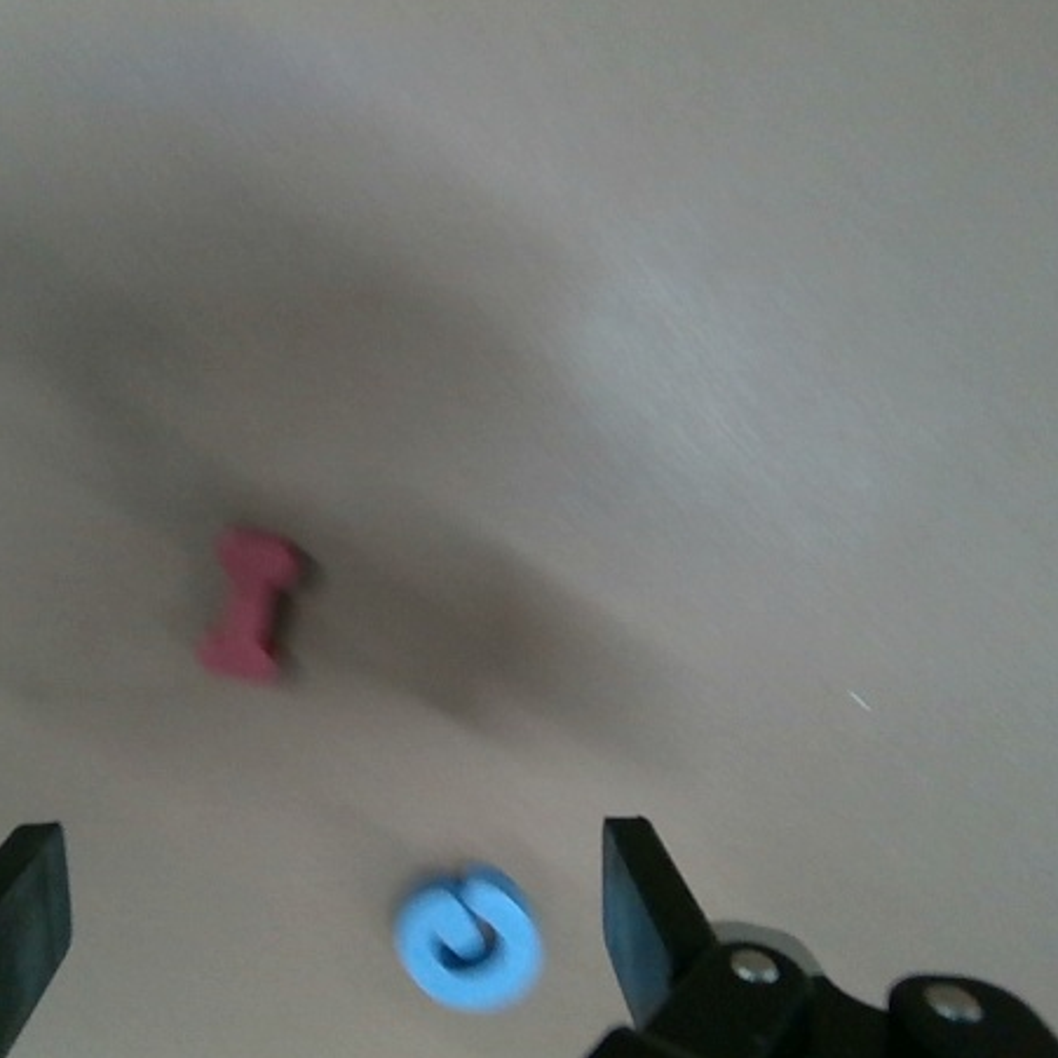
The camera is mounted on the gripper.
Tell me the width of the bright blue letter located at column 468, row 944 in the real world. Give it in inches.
1.3 in
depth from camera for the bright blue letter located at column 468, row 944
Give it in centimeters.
20.7 cm
